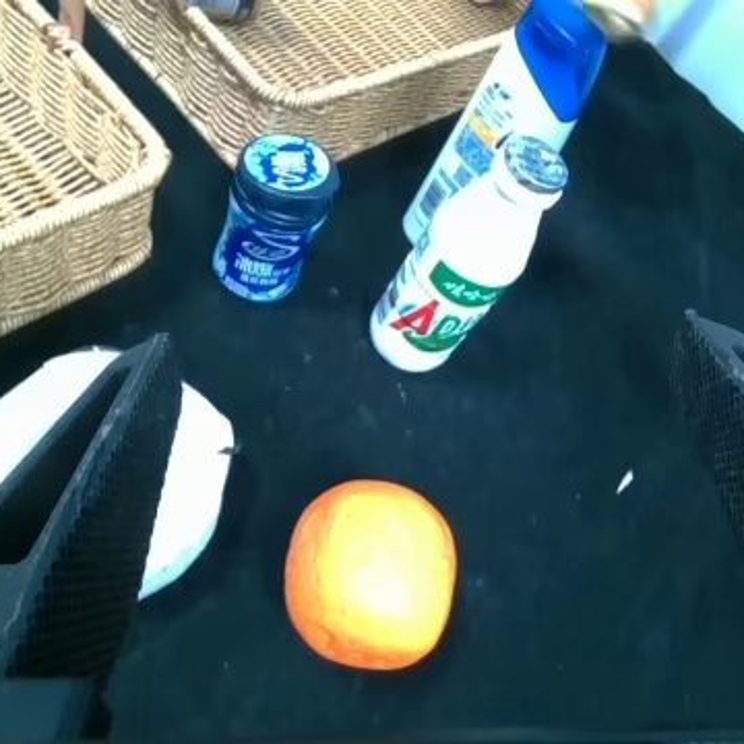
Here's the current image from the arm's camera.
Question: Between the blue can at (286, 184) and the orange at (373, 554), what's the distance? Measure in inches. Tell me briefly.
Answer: It comes to 6.8in.

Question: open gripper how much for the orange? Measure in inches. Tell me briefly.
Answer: About 2.6in across.

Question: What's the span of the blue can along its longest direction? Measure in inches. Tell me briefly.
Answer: Roughly 3.6in.

